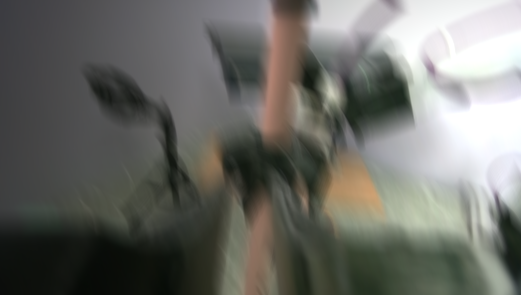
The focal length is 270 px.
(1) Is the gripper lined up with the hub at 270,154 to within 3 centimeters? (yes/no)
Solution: yes
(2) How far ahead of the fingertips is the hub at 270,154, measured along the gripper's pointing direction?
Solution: about 1.6 centimeters
